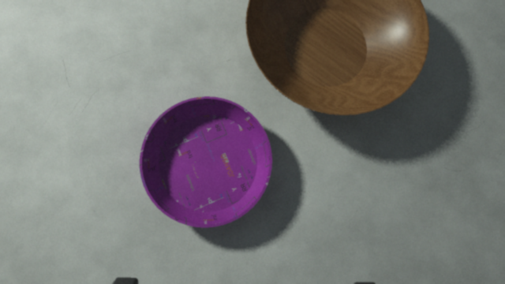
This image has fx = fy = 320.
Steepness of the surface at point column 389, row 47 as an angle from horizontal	39°
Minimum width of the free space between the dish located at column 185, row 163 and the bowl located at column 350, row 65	3 cm
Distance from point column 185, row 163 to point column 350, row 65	20 cm
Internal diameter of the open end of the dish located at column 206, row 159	12 cm
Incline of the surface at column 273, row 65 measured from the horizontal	40°
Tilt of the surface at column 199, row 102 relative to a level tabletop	68°
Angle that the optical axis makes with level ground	79°
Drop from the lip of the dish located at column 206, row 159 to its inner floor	2 cm
